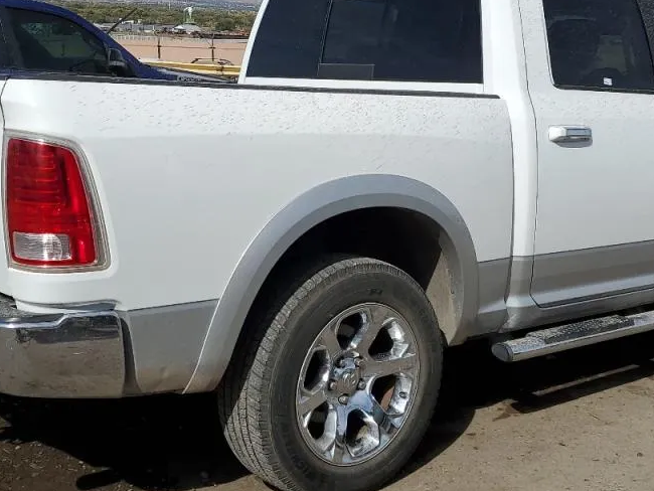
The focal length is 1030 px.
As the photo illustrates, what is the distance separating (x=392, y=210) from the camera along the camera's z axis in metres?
3.74

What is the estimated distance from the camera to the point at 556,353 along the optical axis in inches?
220

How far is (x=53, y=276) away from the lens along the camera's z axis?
2959 mm

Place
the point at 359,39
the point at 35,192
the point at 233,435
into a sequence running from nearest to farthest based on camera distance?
1. the point at 35,192
2. the point at 233,435
3. the point at 359,39

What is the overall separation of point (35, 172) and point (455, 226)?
157 centimetres

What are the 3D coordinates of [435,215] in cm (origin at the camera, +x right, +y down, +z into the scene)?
(39, -11, 373)

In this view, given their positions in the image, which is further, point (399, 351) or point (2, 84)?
point (399, 351)

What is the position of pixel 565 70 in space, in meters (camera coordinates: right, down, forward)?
(0.99, -0.72, 4.24)

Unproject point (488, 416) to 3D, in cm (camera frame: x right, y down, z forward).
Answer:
(73, 77, 461)

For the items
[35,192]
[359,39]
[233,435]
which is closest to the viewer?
[35,192]

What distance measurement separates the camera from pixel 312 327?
3436mm

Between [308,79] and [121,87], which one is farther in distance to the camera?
[308,79]

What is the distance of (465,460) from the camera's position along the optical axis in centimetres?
409

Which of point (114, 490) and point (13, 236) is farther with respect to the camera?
point (114, 490)

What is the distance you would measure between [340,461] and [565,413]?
4.74 ft

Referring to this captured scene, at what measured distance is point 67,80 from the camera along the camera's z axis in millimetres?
2915

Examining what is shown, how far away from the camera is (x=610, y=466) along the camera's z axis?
13.2 ft

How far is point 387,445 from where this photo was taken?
3.76 m

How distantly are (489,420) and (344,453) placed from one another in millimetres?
1110

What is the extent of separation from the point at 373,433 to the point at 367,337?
15.0 inches

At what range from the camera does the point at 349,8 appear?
15.7 ft

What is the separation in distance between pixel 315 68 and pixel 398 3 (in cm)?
56

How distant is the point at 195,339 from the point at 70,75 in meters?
0.87
